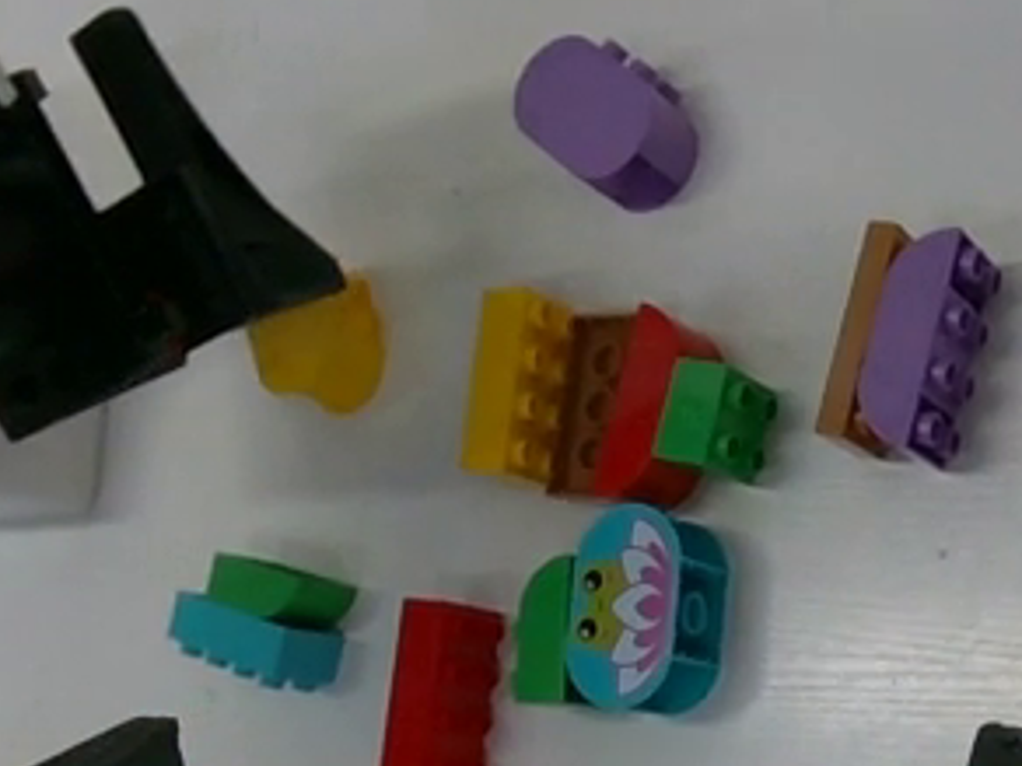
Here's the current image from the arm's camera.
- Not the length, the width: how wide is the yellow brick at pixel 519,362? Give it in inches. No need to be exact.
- It measures about 1 in.
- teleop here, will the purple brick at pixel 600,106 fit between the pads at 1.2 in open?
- no
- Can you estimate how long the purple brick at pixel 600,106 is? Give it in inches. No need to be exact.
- I'd put the purple brick at pixel 600,106 at 3 in.
